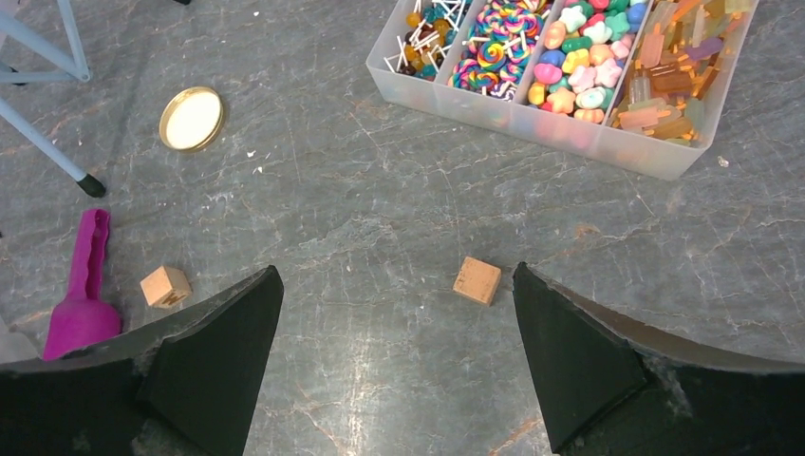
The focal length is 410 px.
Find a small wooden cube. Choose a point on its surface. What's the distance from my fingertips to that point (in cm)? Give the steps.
Where the fingertips would meet: pixel (396, 275), depth ≈ 15.0 cm
Small wooden cube: pixel (478, 275), depth ≈ 32.9 cm
Forward = object depth - fingertip depth = 32.9 - 15.0 = 17.9 cm
Right of the fingertips ≈ 6.4 cm
Down from the fingertips ≈ 2.0 cm
Straight-line distance = sqrt(forward^2 + right^2 + down^2) = sqrt(17.9^2 + 6.4^2 + 2.0^2) = 19.1 cm
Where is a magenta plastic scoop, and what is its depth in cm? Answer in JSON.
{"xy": [84, 320], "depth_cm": 39.5}
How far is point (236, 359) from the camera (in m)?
0.110
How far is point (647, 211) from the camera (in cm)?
33.9
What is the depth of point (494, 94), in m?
0.369
